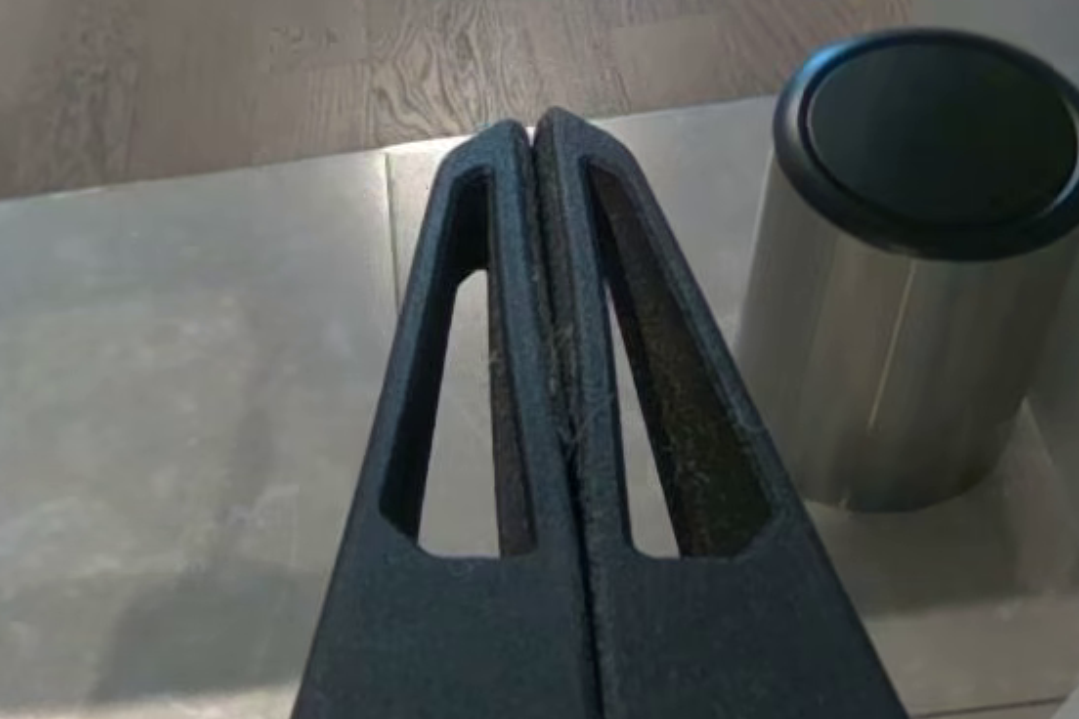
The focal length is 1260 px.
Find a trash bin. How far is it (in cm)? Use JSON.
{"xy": [937, 178], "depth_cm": 76.7}
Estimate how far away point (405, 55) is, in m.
1.301
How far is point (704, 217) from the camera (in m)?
1.130
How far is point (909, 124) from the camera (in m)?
0.797
